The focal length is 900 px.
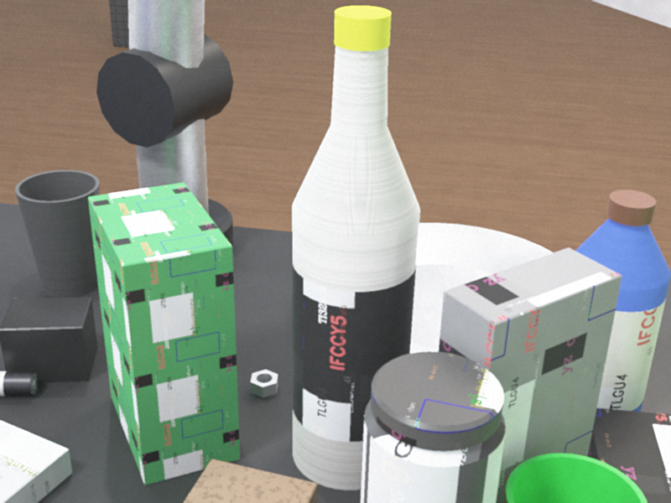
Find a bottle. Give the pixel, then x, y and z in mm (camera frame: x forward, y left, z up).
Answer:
(350, 259), at (510, -8, -5)

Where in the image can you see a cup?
(60, 230)

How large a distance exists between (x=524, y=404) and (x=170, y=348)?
214mm

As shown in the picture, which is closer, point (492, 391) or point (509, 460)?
point (492, 391)

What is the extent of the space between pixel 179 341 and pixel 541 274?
220mm

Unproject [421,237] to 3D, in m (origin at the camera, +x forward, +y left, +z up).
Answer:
(0.883, -0.084, 0.014)

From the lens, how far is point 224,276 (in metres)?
0.544

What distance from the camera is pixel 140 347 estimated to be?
54.2 cm

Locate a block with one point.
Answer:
(50, 338)

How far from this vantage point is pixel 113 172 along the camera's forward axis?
2638mm

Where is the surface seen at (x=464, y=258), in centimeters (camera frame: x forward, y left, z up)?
(86.4, -12.3, -0.7)

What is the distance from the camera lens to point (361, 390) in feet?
1.814

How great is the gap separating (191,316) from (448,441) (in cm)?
20.0

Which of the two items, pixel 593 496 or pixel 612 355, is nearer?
pixel 593 496

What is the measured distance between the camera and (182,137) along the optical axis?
80.2 centimetres

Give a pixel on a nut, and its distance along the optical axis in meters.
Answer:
(264, 383), 0.674 meters

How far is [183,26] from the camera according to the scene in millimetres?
755

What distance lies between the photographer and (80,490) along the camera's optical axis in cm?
58.4

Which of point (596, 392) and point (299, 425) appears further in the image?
point (299, 425)

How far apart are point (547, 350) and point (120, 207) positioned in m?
0.283

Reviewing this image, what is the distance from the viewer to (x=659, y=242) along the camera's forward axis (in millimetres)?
2305
